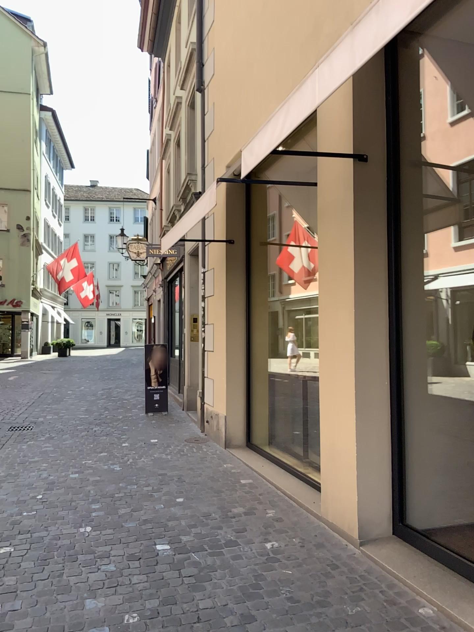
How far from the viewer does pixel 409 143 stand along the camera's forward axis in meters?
3.74

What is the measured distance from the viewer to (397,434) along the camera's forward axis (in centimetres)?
358

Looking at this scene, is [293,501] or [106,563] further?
[293,501]

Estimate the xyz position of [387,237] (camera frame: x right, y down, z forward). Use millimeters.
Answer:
(1026, -529, 3625)

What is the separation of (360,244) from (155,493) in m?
2.77

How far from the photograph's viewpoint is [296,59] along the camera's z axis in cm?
462

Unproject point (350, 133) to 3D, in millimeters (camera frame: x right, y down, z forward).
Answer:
(778, -1249, 3650)

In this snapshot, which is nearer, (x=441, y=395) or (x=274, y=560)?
(x=274, y=560)

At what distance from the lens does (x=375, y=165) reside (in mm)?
3650

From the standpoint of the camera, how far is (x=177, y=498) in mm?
4473

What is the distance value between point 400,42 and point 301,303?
1.98 m

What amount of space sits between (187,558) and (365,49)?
3005 mm

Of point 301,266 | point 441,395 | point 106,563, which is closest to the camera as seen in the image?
point 106,563

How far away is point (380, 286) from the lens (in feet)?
11.7

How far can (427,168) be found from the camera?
3855 mm

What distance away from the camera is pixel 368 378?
11.6ft

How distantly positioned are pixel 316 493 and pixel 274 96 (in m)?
3.42

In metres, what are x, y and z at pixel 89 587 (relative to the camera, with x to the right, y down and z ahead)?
(-0.85, 1.56, 3.01)

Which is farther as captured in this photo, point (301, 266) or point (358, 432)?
point (301, 266)

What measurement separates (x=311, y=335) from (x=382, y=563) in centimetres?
168

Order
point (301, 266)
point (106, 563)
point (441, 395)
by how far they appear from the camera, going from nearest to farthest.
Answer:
point (106, 563), point (441, 395), point (301, 266)

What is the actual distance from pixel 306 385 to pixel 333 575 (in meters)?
1.67

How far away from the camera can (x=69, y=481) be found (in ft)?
16.4
